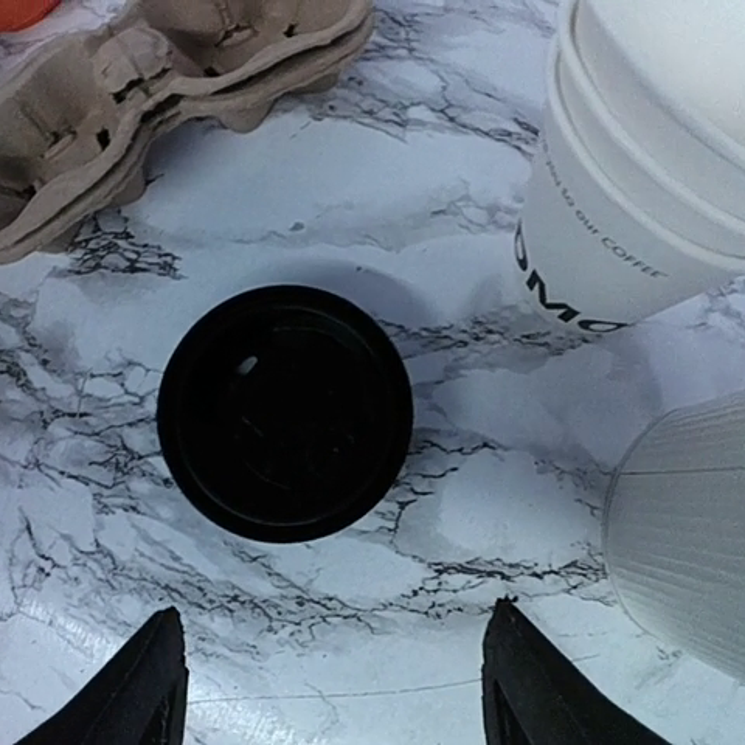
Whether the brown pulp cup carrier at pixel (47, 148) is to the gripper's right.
no
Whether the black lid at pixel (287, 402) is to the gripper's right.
no
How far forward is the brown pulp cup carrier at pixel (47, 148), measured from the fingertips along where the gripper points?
20 centimetres
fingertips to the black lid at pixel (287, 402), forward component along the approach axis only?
11 centimetres
